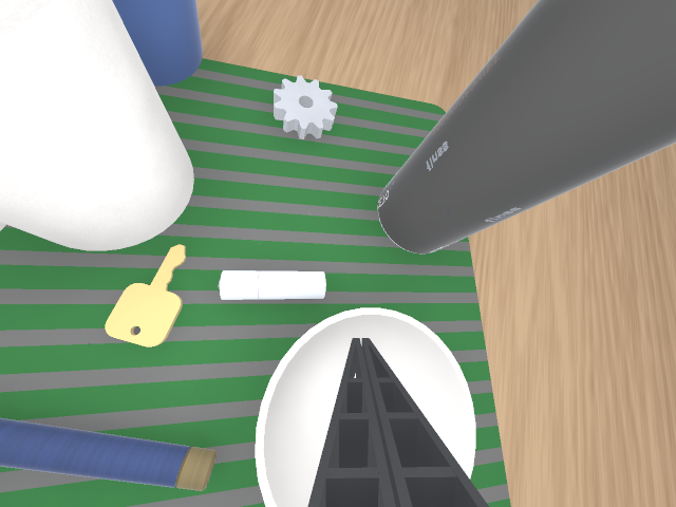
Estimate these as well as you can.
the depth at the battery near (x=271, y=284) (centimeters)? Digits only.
12.5
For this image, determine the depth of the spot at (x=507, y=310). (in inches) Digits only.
6.7
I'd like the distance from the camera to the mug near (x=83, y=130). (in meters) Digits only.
0.071
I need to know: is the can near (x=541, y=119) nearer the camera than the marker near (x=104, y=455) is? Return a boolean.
True
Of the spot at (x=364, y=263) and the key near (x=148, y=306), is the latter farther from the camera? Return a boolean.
False
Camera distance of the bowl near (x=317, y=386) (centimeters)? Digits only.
12.8
